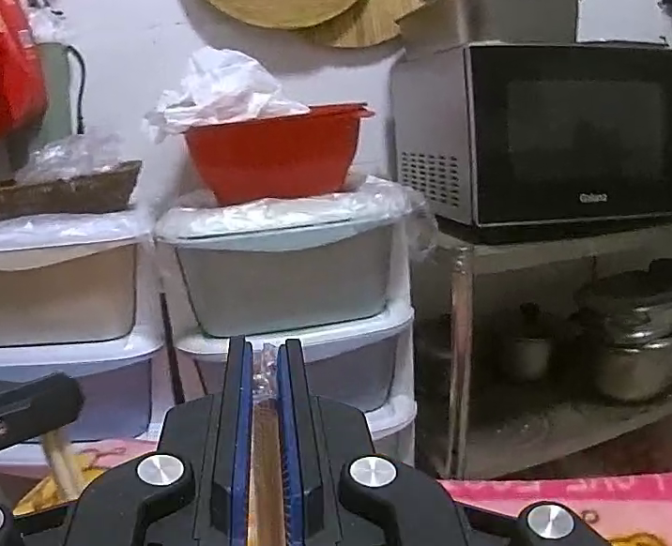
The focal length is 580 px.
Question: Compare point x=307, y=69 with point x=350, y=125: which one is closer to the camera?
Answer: point x=350, y=125

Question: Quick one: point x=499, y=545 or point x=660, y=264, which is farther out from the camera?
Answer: point x=660, y=264

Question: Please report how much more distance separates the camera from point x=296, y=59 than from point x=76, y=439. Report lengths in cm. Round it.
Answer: 25

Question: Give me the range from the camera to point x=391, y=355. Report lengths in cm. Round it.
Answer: 87

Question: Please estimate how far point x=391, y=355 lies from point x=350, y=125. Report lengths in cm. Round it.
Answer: 35

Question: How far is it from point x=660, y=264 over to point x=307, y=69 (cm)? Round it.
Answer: 88

